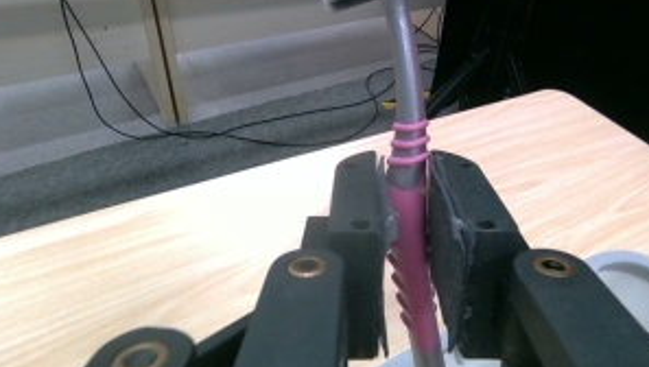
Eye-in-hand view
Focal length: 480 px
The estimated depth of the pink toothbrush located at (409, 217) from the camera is 0.10 meters.
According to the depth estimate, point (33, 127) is 1.47 meters from the camera.
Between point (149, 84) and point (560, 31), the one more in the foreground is point (560, 31).
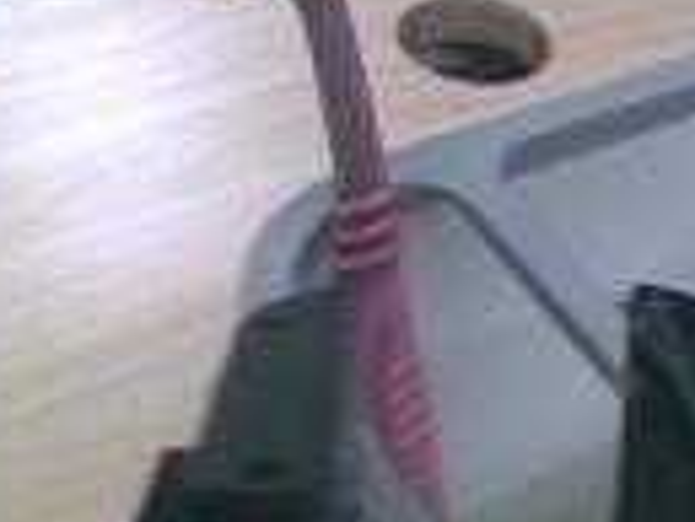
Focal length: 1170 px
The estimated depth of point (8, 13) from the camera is 0.37 meters.
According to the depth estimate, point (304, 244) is 0.13 meters from the camera.
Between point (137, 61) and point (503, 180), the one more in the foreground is point (503, 180).
